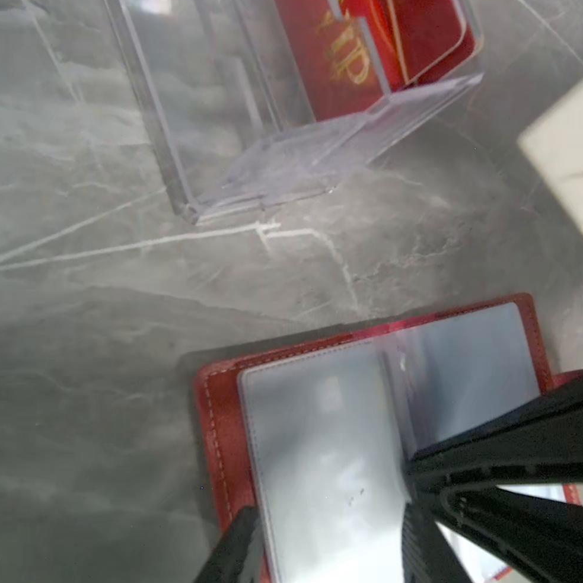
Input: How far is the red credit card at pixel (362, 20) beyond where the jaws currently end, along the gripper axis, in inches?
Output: 3.2 inches
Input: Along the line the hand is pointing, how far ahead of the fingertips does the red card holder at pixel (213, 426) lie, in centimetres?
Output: 3.9 centimetres
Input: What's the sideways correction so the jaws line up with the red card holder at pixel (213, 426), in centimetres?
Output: left by 4.1 centimetres
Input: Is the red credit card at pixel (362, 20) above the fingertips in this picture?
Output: yes
